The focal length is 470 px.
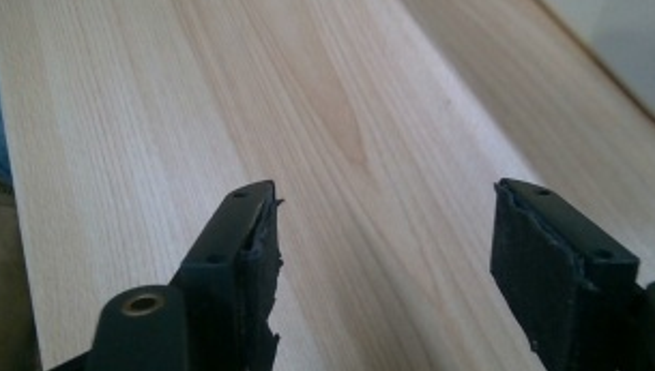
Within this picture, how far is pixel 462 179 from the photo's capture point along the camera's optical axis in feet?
0.505

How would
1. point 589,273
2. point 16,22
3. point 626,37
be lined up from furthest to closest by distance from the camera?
point 16,22 > point 626,37 > point 589,273

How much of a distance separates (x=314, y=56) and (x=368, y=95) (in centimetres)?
2.9

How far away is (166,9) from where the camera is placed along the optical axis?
0.684 ft

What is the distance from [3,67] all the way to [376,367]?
0.203 m

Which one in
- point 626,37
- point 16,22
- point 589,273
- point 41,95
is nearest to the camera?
point 589,273

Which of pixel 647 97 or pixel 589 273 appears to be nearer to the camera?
pixel 589 273

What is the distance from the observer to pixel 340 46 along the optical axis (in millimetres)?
185

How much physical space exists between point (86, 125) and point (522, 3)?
0.587ft

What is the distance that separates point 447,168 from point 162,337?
0.383ft

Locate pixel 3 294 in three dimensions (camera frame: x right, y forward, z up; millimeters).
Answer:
(-132, 195, -45)

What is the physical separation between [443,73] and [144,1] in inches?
5.45

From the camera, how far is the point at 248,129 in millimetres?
175

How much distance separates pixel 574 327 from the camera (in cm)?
6.8

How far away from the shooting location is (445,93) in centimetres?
16.9

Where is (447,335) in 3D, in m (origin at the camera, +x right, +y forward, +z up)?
(0.035, 0.135, -0.044)

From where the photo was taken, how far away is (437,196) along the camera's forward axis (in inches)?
6.02

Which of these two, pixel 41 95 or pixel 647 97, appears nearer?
pixel 647 97

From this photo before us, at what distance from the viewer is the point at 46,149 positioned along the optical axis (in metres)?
0.186

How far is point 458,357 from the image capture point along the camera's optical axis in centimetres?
13.2

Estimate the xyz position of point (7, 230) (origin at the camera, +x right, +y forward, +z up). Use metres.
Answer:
(-0.144, 0.216, -0.020)

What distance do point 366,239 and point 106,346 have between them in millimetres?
99

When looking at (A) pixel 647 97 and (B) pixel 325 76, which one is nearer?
(A) pixel 647 97
